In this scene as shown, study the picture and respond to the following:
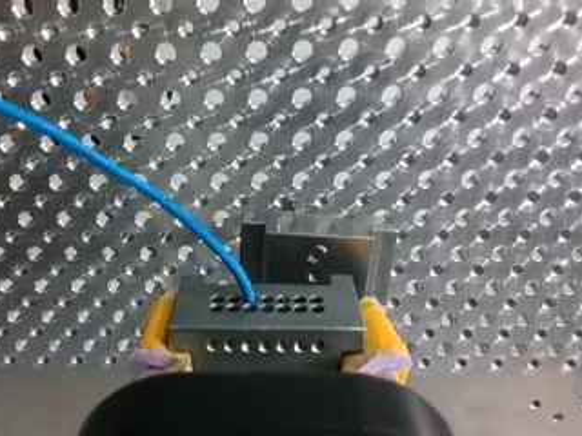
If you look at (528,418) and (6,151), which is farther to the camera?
(528,418)

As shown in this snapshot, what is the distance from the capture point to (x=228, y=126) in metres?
0.26

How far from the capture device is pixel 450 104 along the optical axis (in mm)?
251

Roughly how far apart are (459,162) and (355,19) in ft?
0.27

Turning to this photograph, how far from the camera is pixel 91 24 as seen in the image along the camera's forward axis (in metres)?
0.24

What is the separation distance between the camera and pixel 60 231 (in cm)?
27.8

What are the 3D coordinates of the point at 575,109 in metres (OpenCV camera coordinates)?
(0.126, -0.048, 0.252)

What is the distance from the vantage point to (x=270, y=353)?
115mm

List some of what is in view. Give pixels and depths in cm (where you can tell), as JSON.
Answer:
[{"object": "cable", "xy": [55, 137]}, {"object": "connector", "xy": [264, 322], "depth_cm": 11.4}, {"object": "table", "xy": [510, 137], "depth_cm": 25.8}, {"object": "holder", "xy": [319, 253], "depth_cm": 14.2}]

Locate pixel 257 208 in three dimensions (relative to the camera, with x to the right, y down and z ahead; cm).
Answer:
(-1.7, -0.5, 27.2)

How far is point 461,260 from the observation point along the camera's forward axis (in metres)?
0.28

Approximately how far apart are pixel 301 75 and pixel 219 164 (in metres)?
0.06

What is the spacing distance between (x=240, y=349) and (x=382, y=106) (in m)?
0.17

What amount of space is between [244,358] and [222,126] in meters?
0.16

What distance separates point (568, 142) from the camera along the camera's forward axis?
0.851 feet

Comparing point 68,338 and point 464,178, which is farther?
point 68,338

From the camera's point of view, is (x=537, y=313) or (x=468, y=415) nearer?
(x=537, y=313)

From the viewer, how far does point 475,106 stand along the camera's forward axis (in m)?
0.25
